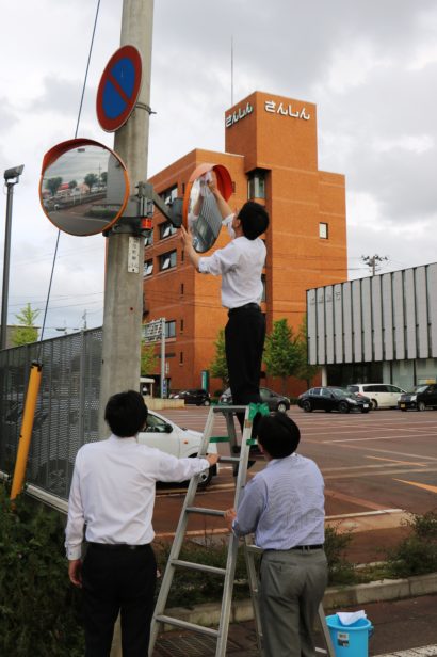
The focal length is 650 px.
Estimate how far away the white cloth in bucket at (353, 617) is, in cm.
422.7
